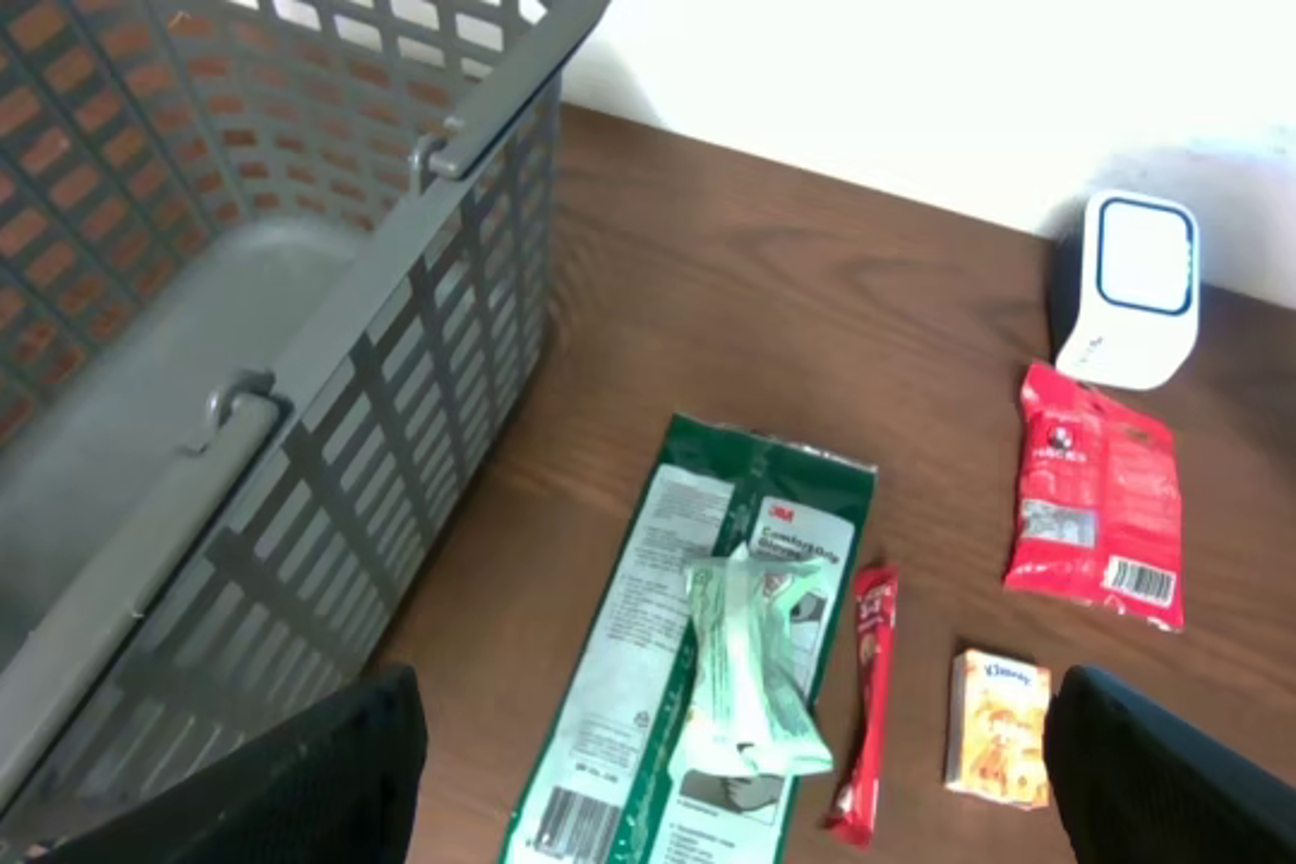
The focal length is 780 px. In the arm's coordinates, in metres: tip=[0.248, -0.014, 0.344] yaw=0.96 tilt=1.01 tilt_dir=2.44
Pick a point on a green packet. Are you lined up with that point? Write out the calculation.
Green packet: pixel (615, 807)
Where the gripper would land if lowered straight down: (618, 852)
Gap right in the image ≈ -0.003 m
Gap up in the image ≈ 0.020 m
Image right, in the arm's axes = (cos(yaw), sin(yaw)) = (cos(0.96), sin(0.96)) = (0.574, 0.819)
Image up, in the arm's axes = (-sin(yaw), cos(yaw)) = (-0.819, 0.574)
Move = gap right * image right + gap up * image up = -0.003 * (0.574, 0.819) + 0.020 * (-0.819, 0.574) = (-0.018, 0.009) m
Goal = tip + move = (0.248, -0.014) + (-0.018, 0.009) = (0.230, -0.005) m
Distance to move = sqrt((-0.018)^2 + 0.009^2) = 0.02012 m
Lined up (within 0.02 m)? 0.02012 >= 0.02, so no
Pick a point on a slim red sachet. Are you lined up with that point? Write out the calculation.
Slim red sachet: pixel (850, 819)
Where the gripper would land if lowered straight down: (618, 852)
Gap right in the image ≈ 0.117 m
Gap up in the image ≈ 0.016 m
Image right, in the arm's axes = (cos(yaw), sin(yaw)) = (cos(0.96), sin(0.96)) = (0.574, 0.819)
Image up, in the arm's axes = (-sin(yaw), cos(yaw)) = (-0.819, 0.574)
Move = gap right * image right + gap up * image up = 0.117 * (0.574, 0.819) + 0.016 * (-0.819, 0.574) = (0.054, 0.105) m
Goal = tip + move = (0.248, -0.014) + (0.054, 0.105) = (0.302, 0.091) m
Distance to move = sqrt(0.054^2 + 0.105^2) = 0.118 m
Lined up (within 0.02 m)? 0.118 >= 0.02, so no
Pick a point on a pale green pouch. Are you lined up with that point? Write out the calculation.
Pale green pouch: pixel (750, 728)
Where the gripper would land if lowered straight down: (618, 852)
Gap right in the image ≈ 0.060 m
Gap up in the image ≈ 0.054 m
Image right, in the arm's axes = (cos(yaw), sin(yaw)) = (cos(0.96), sin(0.96)) = (0.574, 0.819)
Image up, in the arm's axes = (-sin(yaw), cos(yaw)) = (-0.819, 0.574)
Move = gap right * image right + gap up * image up = 0.060 * (0.574, 0.819) + 0.054 * (-0.819, 0.574) = (-0.010, 0.080) m
Goal = tip + move = (0.248, -0.014) + (-0.010, 0.080) = (0.238, 0.066) m
Distance to move = sqrt((-0.010)^2 + 0.080^2) = 0.081 m
Lined up (within 0.02 m)? 0.081 >= 0.02, so no
